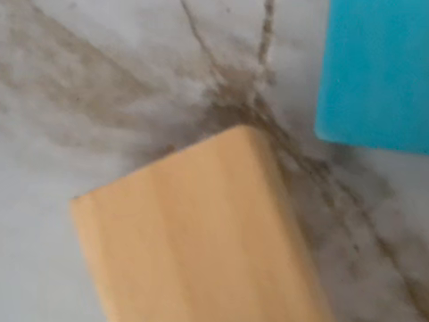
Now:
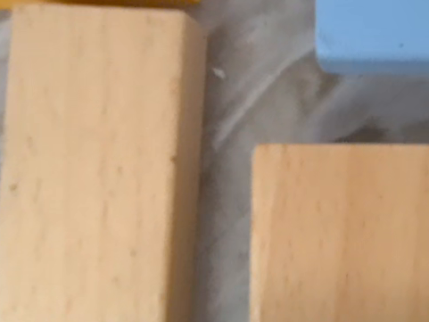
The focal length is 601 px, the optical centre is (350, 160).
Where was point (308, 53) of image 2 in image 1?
out of view
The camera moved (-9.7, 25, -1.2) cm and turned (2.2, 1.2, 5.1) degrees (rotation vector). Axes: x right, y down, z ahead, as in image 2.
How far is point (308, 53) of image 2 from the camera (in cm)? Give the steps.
In image 1: out of view, so can't triangulate
Depth by eye: about 11.0 cm
